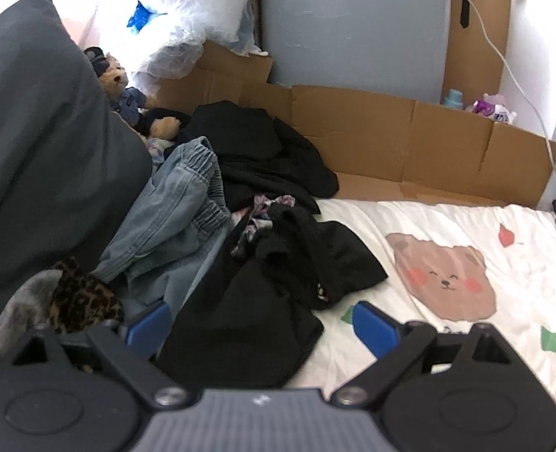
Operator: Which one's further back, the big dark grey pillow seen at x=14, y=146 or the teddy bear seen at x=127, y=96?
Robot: The teddy bear is the more distant one.
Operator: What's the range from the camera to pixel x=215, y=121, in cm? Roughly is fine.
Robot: 63cm, roughly.
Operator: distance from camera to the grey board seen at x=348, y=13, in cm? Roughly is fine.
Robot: Approximately 56cm.
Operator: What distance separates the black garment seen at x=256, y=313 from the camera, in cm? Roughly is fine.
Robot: About 35cm from the camera.
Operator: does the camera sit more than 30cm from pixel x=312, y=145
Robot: yes
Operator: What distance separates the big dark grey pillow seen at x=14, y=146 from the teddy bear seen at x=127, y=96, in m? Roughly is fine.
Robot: Best guess: 0.38m.
